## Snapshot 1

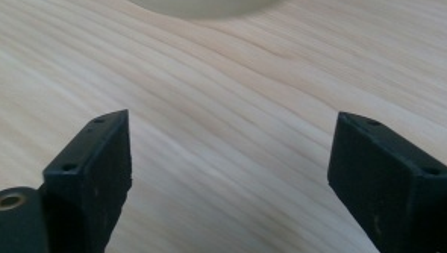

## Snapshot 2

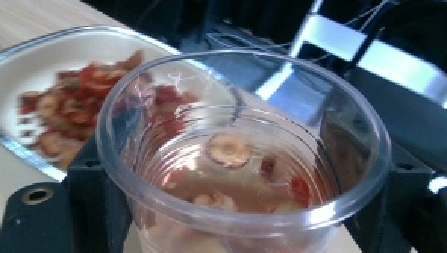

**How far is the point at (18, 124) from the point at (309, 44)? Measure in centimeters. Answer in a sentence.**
The real-world distance between the point at (18, 124) and the point at (309, 44) is approximately 195.8 cm.

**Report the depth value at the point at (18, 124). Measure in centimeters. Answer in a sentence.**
The point at (18, 124) appears at a camera distance of 17.6 cm.

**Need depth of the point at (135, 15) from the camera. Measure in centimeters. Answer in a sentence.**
The range from the camera to the point at (135, 15) is 156.2 cm.

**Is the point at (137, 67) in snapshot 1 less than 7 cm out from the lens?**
nope

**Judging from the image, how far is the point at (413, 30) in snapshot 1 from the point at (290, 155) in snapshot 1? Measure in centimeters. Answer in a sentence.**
distance from the point at (413, 30) in snapshot 1 to the point at (290, 155) in snapshot 1 is roughly 10.4 cm

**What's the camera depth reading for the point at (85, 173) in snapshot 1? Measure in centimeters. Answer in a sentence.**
The point at (85, 173) in snapshot 1 has a depth from the camera of 6.6 cm.

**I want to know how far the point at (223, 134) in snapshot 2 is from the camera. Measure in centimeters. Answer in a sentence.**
The point at (223, 134) in snapshot 2 has a depth from the camera of 13.7 cm.

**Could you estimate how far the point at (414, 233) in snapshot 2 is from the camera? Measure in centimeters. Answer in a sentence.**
The camera's distance to the point at (414, 233) in snapshot 2 comes out to 7.6 cm.

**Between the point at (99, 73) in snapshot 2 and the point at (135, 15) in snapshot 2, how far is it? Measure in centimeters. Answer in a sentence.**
The straight-line distance between the point at (135, 15) in snapshot 2 and the point at (99, 73) in snapshot 2 is 151.7 cm.

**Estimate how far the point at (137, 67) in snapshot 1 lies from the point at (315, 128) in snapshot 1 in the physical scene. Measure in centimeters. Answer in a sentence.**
The point at (137, 67) in snapshot 1 lies at a distance from the point at (315, 128) in snapshot 1 of about 8.7 cm.

